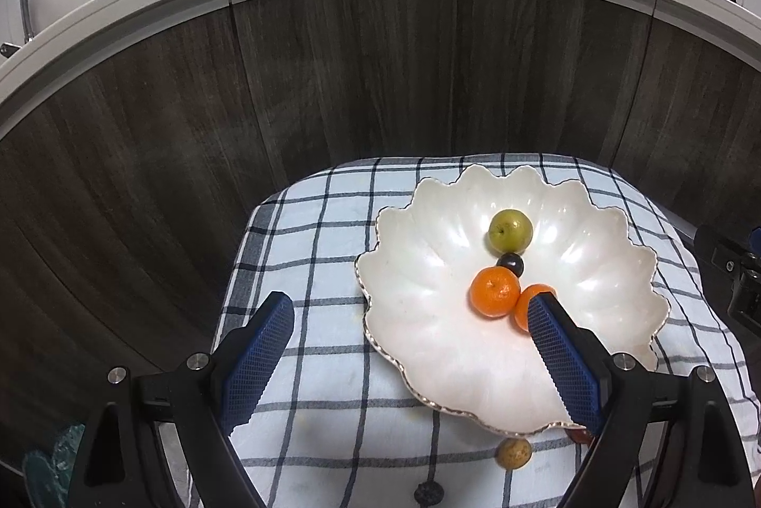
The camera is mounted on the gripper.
Compare the depth of the checked cloth and the green fruit at <509, 235>. Which is farther? Return JSON.
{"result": "green fruit"}
Can you tell how far the white scalloped bowl is from the camera (inches)? Return JSON.
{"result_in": 9.9}
The green fruit at <509, 235> — how wide is it in reality (inches)? Return JSON.
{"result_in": 1.9}
Report the depth value at the orange at <494, 289>. Give it in inches. Return JSON.
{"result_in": 10.7}
Can you estimate how far the checked cloth at <336, 447> is from the orange at <494, 289> (inches)? Return JSON.
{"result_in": 7.6}
